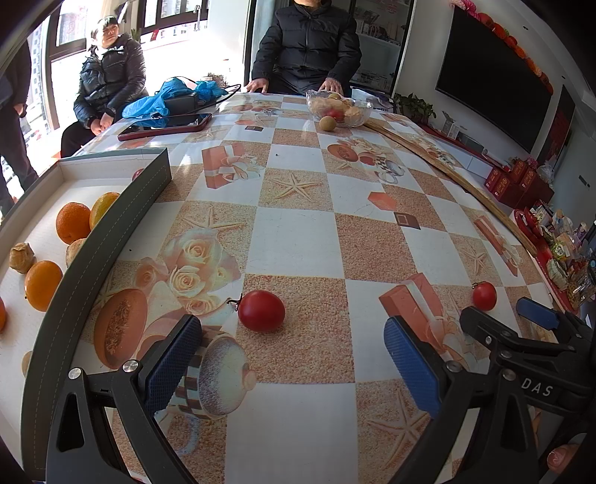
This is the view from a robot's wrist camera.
Operator: The surface at x=417, y=322 is how far from the camera? Report lengths in mm. Answer in JSON.
Robot: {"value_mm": 129}
Operator: Does the gap between the lens and the surface at x=193, y=206 exceed 98 mm? Answer in JSON.
Robot: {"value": true}
Operator: Of the surface at x=379, y=365 and the surface at x=205, y=249, is the latter farther from the camera? Answer in JSON.
Robot: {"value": true}
Operator: Of the surface at x=212, y=436 and the surface at x=309, y=194, which is a longer way from the camera? Answer in JSON.
Robot: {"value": "surface at x=309, y=194"}
Operator: What depth would a depth sensor at the camera report for the surface at x=449, y=183? Report lengths in mm. Answer in JSON.
Robot: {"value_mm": 282}
Operator: Determine the distance from the surface at x=205, y=249 to the surface at x=309, y=194. Report lengths in mm. Answer in JSON.
Robot: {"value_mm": 103}
